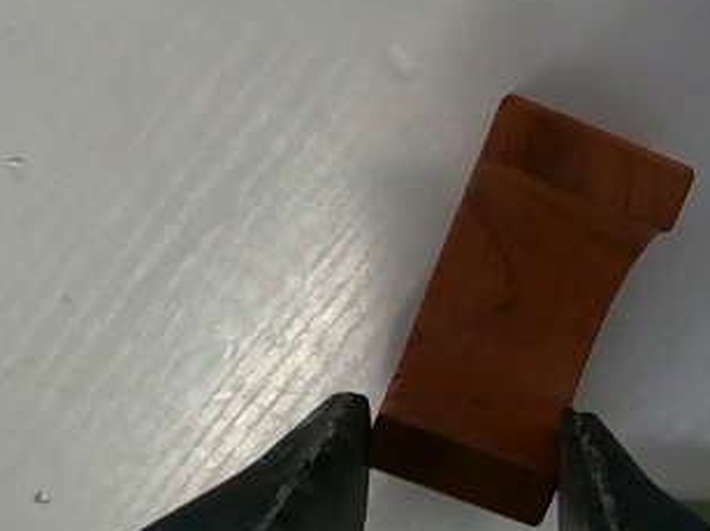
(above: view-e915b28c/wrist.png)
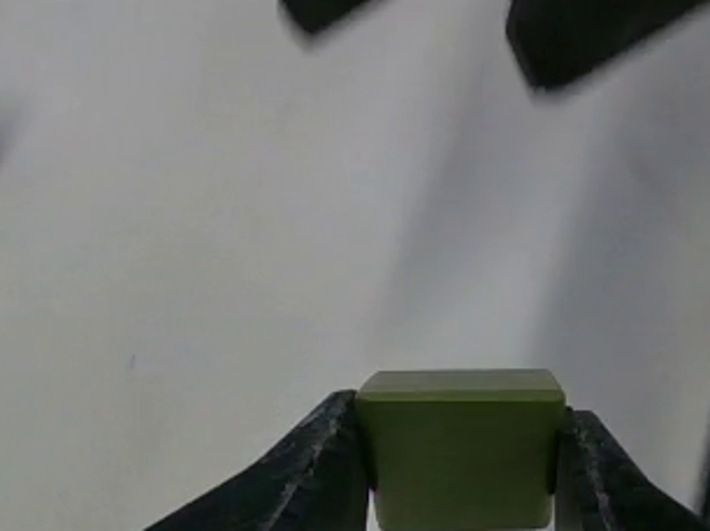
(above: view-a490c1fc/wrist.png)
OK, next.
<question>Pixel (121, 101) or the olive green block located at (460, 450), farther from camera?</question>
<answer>Pixel (121, 101) is the farther one.</answer>
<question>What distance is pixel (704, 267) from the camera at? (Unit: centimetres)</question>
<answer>44.3 cm from the camera.</answer>
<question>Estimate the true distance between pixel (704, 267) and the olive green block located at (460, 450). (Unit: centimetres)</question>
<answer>It's about 35.4 cm.</answer>
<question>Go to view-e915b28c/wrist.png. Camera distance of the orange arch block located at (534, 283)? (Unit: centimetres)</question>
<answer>The depth is 14.4 cm.</answer>
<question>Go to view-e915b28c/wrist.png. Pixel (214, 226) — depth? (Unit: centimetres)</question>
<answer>It's 17.1 cm away.</answer>
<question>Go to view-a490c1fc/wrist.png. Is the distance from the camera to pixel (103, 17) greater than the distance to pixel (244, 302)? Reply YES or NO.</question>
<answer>YES.</answer>
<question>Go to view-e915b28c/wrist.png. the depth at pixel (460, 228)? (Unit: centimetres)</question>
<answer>About 14.7 cm.</answer>
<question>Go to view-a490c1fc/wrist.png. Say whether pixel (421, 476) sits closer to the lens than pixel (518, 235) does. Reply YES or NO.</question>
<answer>YES.</answer>
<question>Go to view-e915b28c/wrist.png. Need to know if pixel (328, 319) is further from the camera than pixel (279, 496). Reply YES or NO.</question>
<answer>YES.</answer>
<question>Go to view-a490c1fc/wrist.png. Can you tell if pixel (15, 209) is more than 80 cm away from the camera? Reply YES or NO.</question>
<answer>NO.</answer>
